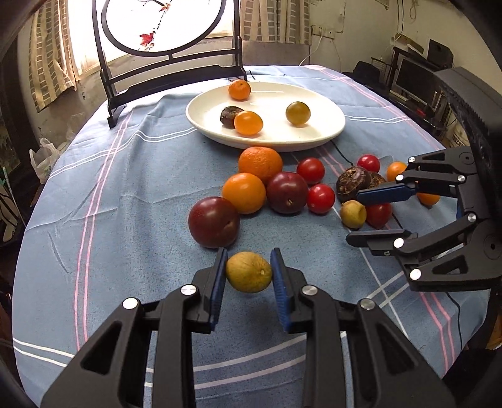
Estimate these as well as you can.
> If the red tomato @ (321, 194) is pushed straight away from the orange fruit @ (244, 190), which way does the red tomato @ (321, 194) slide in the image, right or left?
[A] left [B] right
B
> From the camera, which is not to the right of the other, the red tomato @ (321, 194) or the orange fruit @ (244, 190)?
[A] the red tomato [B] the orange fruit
B
